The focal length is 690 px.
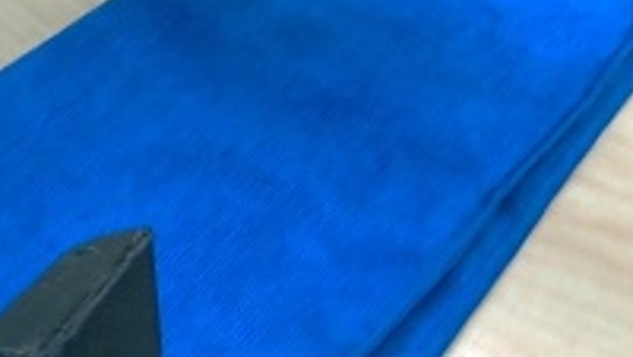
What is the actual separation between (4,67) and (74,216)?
66 mm

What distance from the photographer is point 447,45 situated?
22.0cm

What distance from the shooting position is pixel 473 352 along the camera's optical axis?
0.525 feet

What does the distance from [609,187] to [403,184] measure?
0.058m

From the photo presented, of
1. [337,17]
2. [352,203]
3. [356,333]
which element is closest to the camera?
[356,333]

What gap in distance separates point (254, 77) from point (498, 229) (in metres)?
0.086

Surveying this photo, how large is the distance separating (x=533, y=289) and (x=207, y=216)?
86 millimetres

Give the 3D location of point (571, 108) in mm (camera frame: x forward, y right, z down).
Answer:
(201, 75, -20)

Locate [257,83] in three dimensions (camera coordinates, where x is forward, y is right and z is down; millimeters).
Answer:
(211, -17, -28)

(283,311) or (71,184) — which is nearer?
(283,311)

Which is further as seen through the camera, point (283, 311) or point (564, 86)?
point (564, 86)

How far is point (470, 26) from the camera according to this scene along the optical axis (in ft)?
0.740

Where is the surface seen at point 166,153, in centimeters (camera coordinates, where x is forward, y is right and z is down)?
(19.4, -4.1, -0.7)

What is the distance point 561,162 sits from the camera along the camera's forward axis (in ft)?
0.630

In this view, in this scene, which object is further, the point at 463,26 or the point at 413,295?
the point at 463,26

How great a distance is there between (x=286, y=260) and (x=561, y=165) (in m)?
0.083

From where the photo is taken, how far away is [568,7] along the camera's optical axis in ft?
0.744

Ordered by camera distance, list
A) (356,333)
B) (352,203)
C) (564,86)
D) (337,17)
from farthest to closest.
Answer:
(337,17), (564,86), (352,203), (356,333)

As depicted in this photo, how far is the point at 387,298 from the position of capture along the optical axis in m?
0.165

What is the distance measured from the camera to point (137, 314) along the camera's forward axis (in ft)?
0.292

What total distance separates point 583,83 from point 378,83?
2.47 inches

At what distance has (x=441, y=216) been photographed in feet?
0.589

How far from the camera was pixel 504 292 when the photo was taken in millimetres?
170
